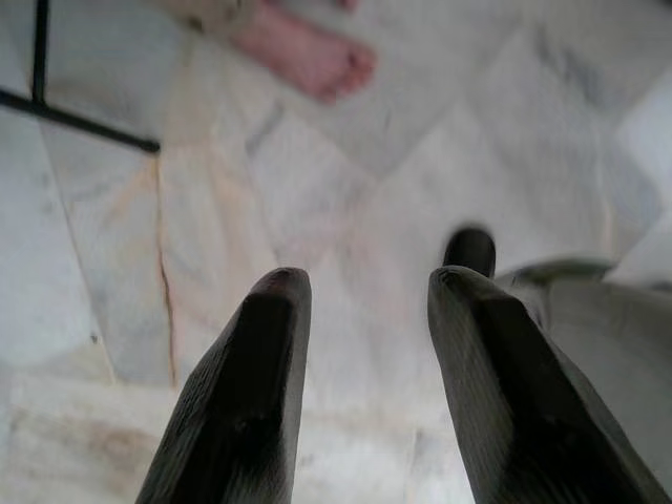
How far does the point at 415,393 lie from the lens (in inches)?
24.40

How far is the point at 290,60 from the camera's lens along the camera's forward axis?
0.593 m

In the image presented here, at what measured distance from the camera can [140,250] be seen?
0.682 meters

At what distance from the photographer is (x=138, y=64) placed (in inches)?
27.73

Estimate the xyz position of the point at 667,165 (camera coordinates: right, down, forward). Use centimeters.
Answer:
(46.0, -12.0, 58.2)

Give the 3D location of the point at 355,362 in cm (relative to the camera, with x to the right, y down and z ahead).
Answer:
(2.6, 16.6, 62.8)

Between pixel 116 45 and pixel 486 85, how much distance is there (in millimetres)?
624

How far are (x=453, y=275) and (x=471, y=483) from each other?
0.131 feet

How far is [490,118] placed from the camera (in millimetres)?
607

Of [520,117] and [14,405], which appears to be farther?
[14,405]

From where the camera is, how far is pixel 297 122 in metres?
0.638

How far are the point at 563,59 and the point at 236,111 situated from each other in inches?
19.21

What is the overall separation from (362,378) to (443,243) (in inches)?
9.17

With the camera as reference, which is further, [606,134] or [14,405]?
[14,405]

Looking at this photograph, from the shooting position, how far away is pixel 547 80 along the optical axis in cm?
60.1

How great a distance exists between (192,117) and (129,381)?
17.37 inches

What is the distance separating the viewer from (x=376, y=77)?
0.625 m

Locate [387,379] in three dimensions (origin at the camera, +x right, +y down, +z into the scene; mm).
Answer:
(74, 189, 623)

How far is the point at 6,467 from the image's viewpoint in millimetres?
714

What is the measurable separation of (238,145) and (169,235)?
183mm
